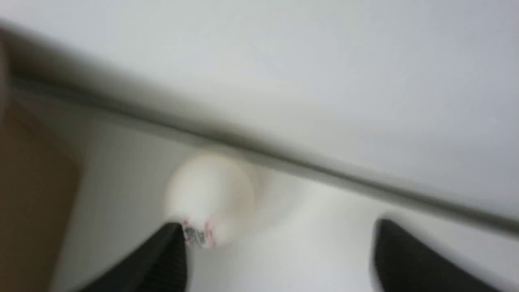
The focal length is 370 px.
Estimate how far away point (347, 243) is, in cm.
16.5
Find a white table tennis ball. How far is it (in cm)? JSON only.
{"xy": [209, 200], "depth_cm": 14.3}
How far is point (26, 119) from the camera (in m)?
0.210
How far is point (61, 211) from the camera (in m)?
0.181
